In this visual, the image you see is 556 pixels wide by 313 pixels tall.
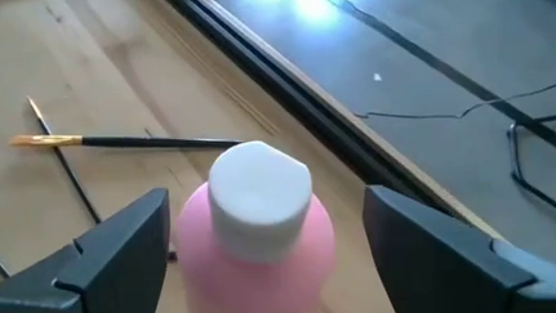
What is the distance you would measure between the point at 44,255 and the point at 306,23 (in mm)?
1814

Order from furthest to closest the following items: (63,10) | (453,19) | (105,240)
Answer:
(453,19), (63,10), (105,240)

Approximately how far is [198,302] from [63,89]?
292 millimetres

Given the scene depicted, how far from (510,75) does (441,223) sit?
6.490ft

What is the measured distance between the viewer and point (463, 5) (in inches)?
83.70

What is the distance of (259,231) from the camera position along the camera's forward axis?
0.103 m

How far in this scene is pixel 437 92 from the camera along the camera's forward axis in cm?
169.1

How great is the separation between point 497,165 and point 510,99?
0.373 meters

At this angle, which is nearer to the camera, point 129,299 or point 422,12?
point 129,299

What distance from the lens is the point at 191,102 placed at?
0.352 metres

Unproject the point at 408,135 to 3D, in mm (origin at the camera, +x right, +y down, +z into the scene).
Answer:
(455, -76, 1531)

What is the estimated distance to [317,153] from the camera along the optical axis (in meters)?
0.329

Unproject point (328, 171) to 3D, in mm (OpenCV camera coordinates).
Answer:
(36, 11, 319)

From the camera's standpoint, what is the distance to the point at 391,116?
5.197 feet

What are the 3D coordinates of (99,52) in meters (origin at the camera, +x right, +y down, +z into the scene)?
(-0.172, -0.101, 0.383)

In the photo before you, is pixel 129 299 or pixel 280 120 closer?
pixel 129 299

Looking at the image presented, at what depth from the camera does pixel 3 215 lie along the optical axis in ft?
0.876

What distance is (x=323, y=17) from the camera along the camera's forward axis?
1.956 meters

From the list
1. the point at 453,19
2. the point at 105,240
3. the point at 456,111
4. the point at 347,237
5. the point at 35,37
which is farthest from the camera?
the point at 453,19

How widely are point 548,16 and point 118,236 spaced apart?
8.369 ft

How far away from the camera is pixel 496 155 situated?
4.950 feet

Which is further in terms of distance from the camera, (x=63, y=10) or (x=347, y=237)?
(x=63, y=10)

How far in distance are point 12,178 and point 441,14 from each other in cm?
213.3
